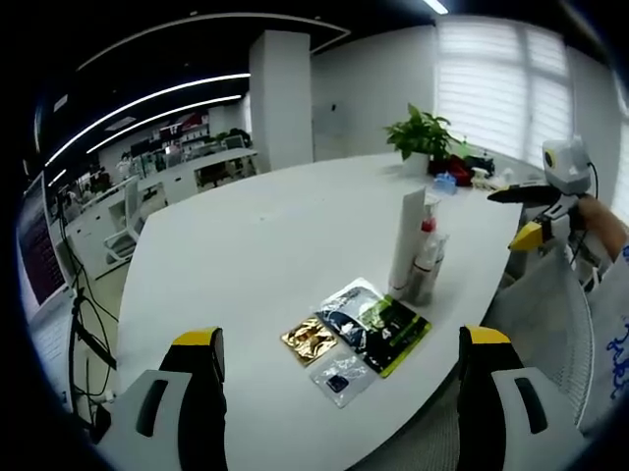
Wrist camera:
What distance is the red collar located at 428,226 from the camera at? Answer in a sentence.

The red collar located at 428,226 appears at a camera distance of 29.4 cm.

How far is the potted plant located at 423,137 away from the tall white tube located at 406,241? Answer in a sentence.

The vector from the potted plant located at 423,137 to the tall white tube located at 406,241 has a length of 81.5 cm.

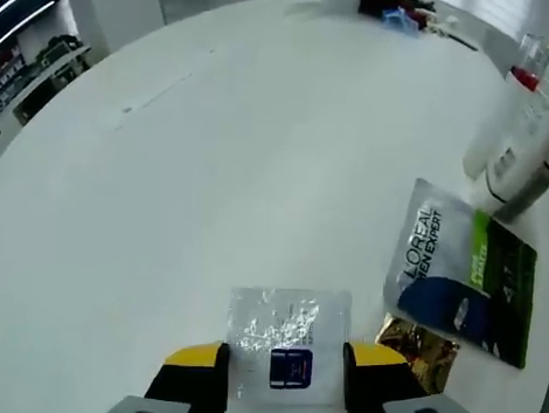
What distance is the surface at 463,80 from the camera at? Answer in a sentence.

The surface at 463,80 appears at a camera distance of 35.1 cm.

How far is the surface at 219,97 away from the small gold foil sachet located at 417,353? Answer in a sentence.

The vector from the surface at 219,97 to the small gold foil sachet located at 417,353 has a length of 31.9 cm.

